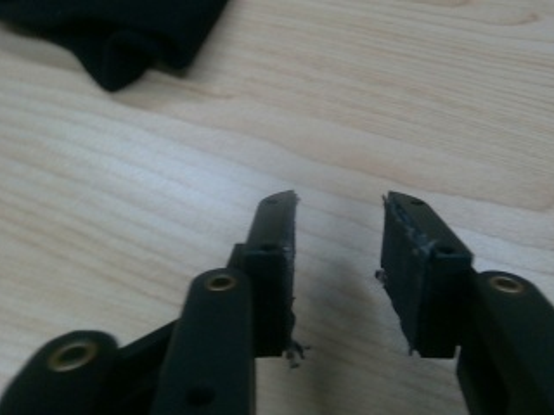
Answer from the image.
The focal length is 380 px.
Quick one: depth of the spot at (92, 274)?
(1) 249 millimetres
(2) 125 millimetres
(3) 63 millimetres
2
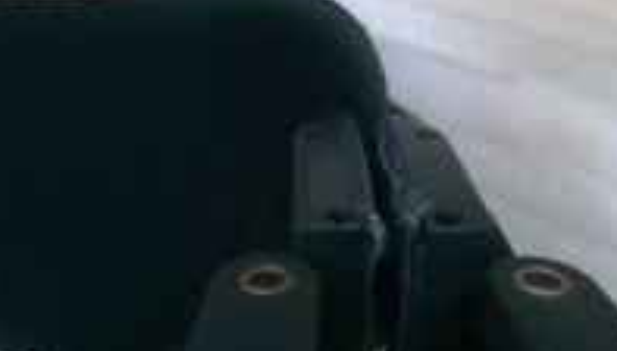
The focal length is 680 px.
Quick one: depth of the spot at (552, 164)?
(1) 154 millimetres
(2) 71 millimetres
1
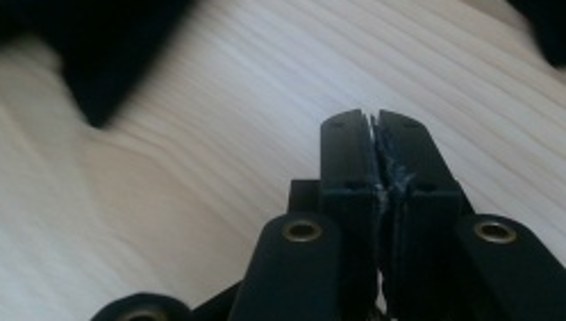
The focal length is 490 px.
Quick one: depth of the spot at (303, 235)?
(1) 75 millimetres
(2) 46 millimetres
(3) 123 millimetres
1
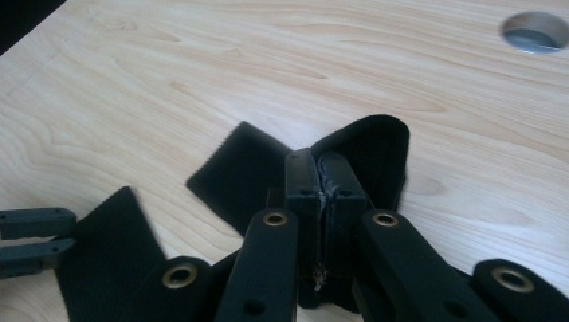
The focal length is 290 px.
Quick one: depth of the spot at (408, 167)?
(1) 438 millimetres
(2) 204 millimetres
2
